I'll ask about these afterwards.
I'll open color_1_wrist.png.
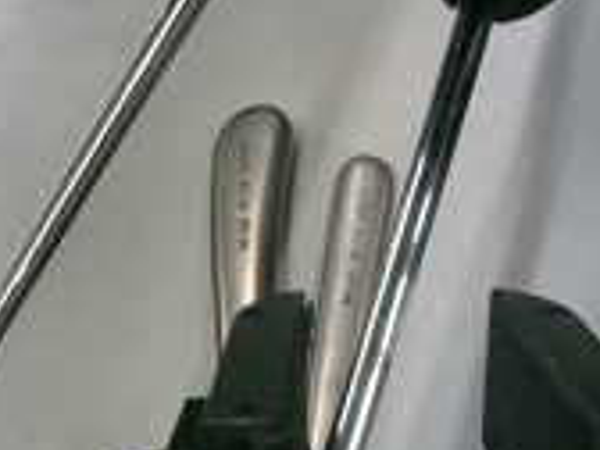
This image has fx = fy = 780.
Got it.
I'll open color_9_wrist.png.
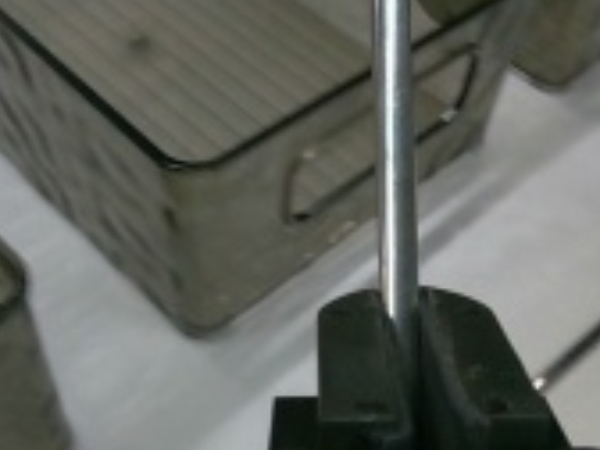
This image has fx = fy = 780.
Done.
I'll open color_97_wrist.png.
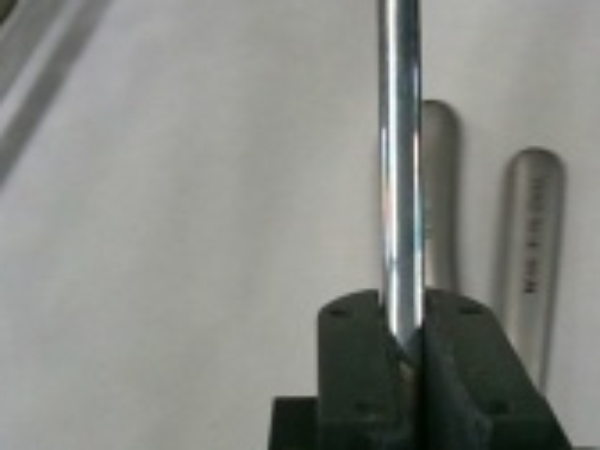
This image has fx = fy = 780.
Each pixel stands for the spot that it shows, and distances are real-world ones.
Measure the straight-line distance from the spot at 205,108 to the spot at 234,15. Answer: They're about 1.2 inches apart.
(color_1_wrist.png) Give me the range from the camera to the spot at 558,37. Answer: Roughly 7.7 inches.
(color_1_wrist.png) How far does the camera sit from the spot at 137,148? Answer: About 7.5 inches.
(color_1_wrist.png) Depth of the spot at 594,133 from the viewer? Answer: The camera is 7.2 inches from the spot at 594,133.
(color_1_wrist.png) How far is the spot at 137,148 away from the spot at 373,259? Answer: ~2.5 inches
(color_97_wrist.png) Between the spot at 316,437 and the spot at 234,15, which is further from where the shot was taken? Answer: The spot at 234,15 lies farther out.
